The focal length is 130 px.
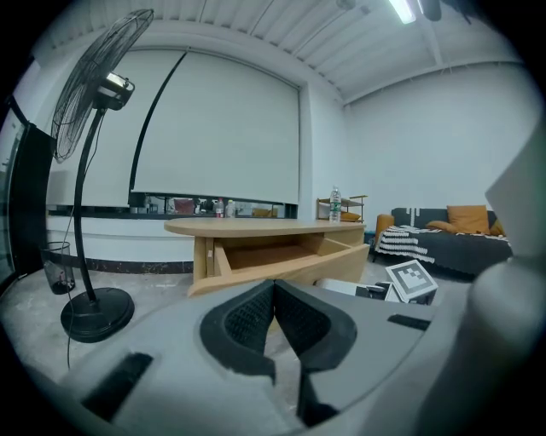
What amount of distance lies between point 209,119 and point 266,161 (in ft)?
2.44

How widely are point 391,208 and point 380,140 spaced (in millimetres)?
1112

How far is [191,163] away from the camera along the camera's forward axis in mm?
989

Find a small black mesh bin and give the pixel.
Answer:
(55, 266)

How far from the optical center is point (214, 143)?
1.08 meters

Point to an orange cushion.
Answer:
(465, 216)

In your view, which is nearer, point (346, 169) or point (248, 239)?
point (248, 239)

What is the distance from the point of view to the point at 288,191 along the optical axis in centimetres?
155.2

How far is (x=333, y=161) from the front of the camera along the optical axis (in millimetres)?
1683

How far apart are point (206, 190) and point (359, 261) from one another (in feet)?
3.95

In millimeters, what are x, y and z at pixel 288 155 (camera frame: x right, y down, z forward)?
(191, -790, 1525)

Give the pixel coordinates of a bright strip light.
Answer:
[401,8]

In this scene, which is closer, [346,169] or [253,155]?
[253,155]

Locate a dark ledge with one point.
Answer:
(102, 210)

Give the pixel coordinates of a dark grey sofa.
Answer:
(457,248)

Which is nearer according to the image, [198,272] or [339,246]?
[198,272]

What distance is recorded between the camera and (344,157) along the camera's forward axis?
6.005ft

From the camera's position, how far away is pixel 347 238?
54.1 cm

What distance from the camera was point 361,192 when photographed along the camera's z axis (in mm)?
1897

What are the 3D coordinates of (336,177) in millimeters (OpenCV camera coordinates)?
(908, -584, 1711)

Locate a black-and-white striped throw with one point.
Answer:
(401, 240)

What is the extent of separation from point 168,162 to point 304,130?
164.8cm

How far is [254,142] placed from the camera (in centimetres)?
128.4
